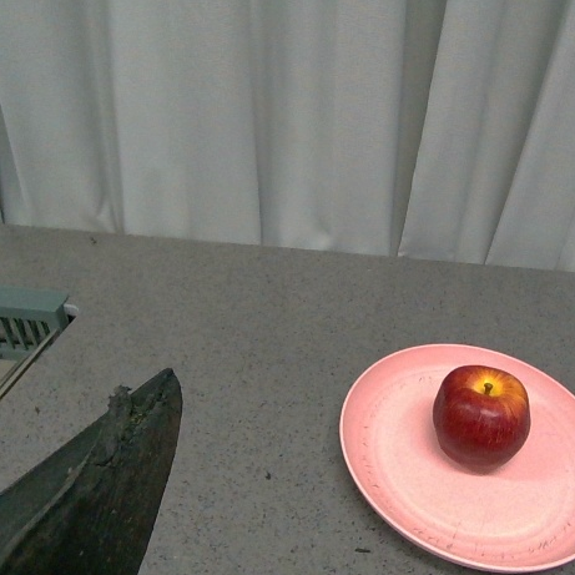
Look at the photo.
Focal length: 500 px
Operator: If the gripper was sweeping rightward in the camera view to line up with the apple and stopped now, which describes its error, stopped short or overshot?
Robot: stopped short
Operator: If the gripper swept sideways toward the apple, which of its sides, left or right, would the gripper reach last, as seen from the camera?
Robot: right
